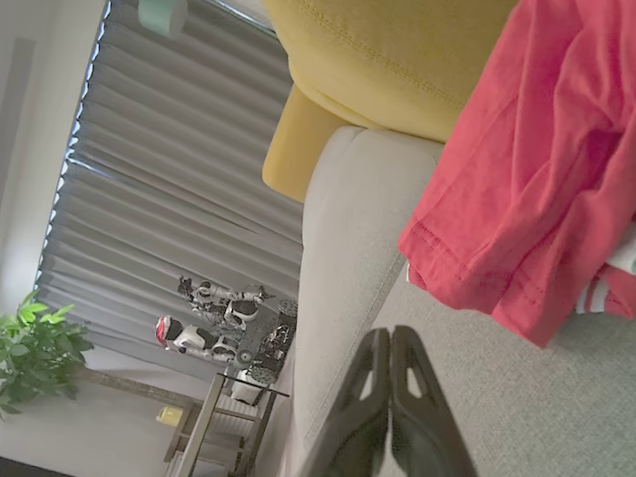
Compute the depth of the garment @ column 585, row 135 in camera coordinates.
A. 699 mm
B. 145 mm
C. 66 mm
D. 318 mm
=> B
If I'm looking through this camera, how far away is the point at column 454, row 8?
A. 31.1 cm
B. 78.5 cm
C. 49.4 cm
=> C
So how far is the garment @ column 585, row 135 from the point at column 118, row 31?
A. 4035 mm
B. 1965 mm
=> A
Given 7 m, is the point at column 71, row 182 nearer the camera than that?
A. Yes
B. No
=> A
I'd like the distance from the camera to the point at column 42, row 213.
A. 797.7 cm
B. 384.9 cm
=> B
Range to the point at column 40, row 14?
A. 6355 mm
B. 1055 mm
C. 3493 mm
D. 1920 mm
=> C
